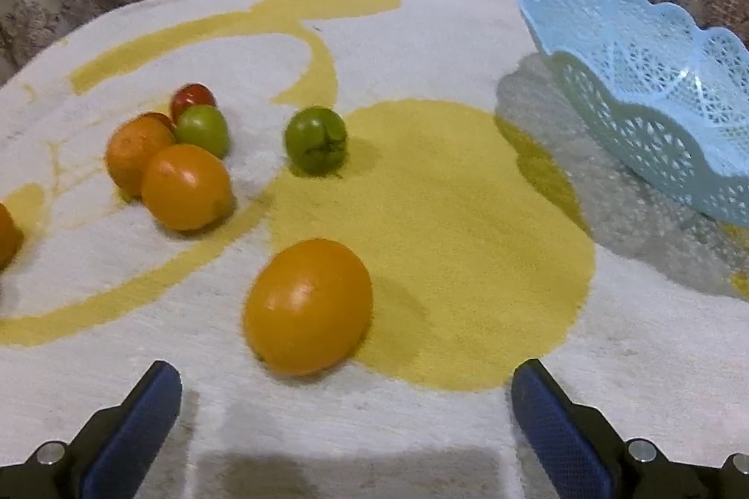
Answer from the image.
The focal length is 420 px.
Considering only the image's vertical axis, to reach the green tomato located at (315, 137), which way does the orange fruit located at (307, 308) need to move?

Up

Is the orange fruit located at (307, 308) too wide for the jaws at an opening of 80 mm?

No

quick depth q: does the orange fruit located at (307, 308) need to go farther from the cam or closer to the cam to get to the green tomato located at (315, 137)?

Farther

Given a 60 mm finger opening, is the green tomato located at (315, 137) too wide?

No

